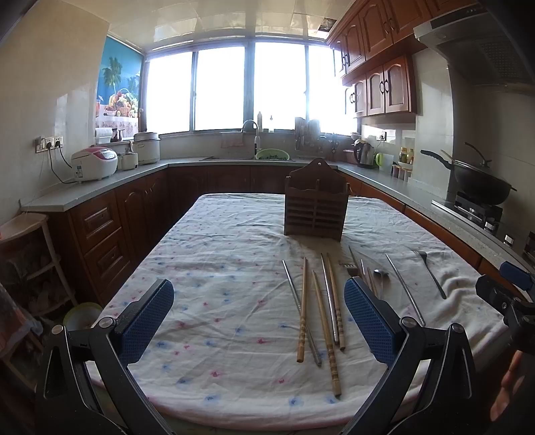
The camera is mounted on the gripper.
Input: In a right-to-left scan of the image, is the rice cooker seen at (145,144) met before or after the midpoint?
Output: after
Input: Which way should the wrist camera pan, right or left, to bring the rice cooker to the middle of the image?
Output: left
